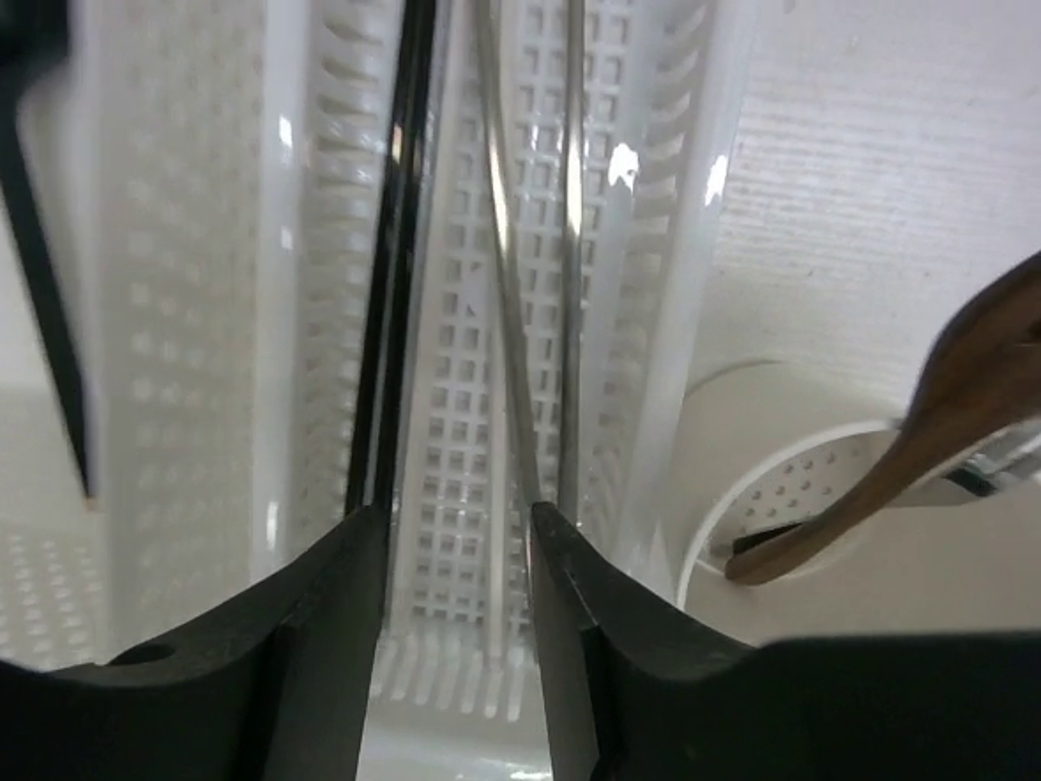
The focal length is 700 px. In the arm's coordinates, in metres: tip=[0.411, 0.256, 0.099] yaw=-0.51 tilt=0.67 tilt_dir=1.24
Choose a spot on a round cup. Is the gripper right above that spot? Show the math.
Round cup: at (757, 410)
Where the gripper would land: (494, 444)
Error right in the image ≈ 0.067 m
Error up in the image ≈ 0.020 m
Image right, in the arm's axes = (cos(yaw), sin(yaw)) = (cos(-0.51), sin(-0.51)) = (0.873, -0.488)
Image up, in the arm's axes = (-sin(yaw), cos(yaw)) = (0.488, 0.873)
Move = error right · image right + error up · image up = 0.067 · (0.873, -0.488) + 0.020 · (0.488, 0.873) = (0.068, -0.015) m
New position = tip + move = (0.411, 0.256) + (0.068, -0.015) = (0.479, 0.241) m
Distance to move = √(0.068² + (-0.015)²) = 0.070 m
Lined up (within 0.02 m)? 0.070 ≥ 0.02, so no
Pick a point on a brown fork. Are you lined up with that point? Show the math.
Brown fork: at (957, 407)
Where the gripper would land: (494, 444)
Error right in the image ≈ 0.084 m
Error up in the image ≈ 0.030 m
Image right, in the arm's axes = (cos(yaw), sin(yaw)) = (cos(-0.51), sin(-0.51)) = (0.873, -0.488)
Image up, in the arm's axes = (-sin(yaw), cos(yaw)) = (0.488, 0.873)
Move = error right · image right + error up · image up = 0.084 · (0.873, -0.488) + 0.030 · (0.488, 0.873) = (0.088, -0.015) m
New position = tip + move = (0.411, 0.256) + (0.088, -0.015) = (0.499, 0.241) m
Distance to move = √(0.088² + (-0.015)²) = 0.089 m
Lined up (within 0.02 m)? 0.089 ≥ 0.02, so no
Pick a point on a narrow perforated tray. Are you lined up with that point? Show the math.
Narrow perforated tray: at (690, 264)
Where the gripper would land: (494, 444)
Error right in the image ≈ 0.050 m
Error up in the image ≈ 0.053 m
Image right, in the arm's axes = (cos(yaw), sin(yaw)) = (cos(-0.51), sin(-0.51)) = (0.873, -0.488)
Image up, in the arm's axes = (-sin(yaw), cos(yaw)) = (0.488, 0.873)
Move = error right · image right + error up · image up = 0.050 · (0.873, -0.488) + 0.053 · (0.488, 0.873) = (0.070, 0.022) m
New position = tip + move = (0.411, 0.256) + (0.070, 0.022) = (0.481, 0.278) m
Distance to move = √(0.070² + 0.022²) = 0.073 m
Lined up (within 0.02 m)? 0.073 ≥ 0.02, so no
